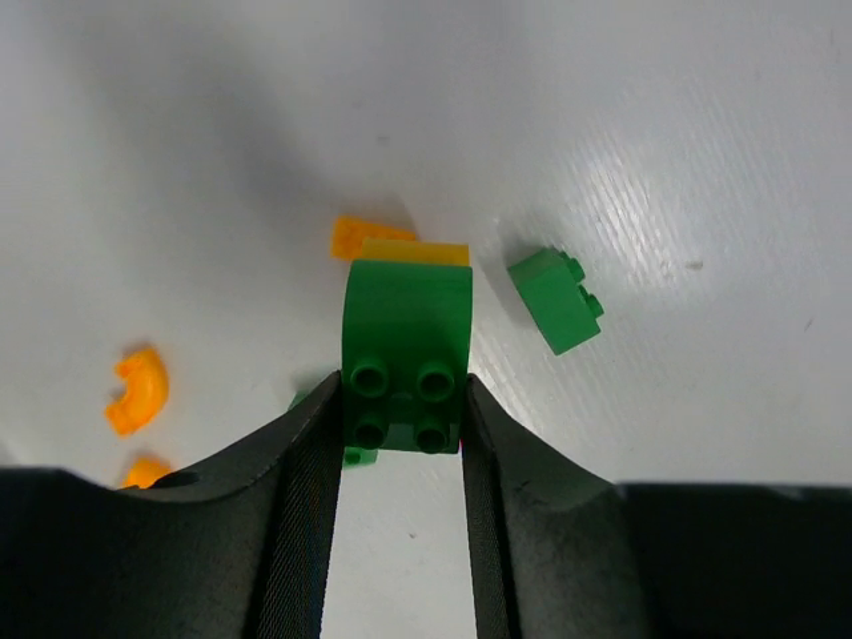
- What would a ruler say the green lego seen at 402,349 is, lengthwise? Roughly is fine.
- 5 cm
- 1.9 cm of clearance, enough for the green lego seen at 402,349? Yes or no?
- no
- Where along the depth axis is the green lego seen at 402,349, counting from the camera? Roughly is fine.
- 13 cm
